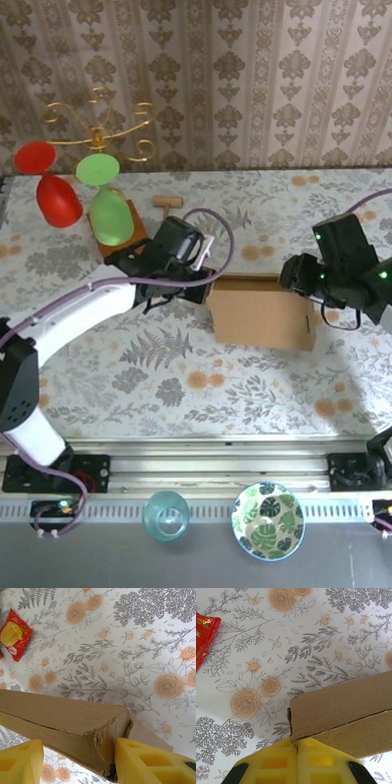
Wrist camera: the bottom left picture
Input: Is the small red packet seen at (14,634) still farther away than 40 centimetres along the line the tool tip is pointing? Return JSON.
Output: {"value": false}
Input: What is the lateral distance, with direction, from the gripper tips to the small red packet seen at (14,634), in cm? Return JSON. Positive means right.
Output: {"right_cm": -14.3}
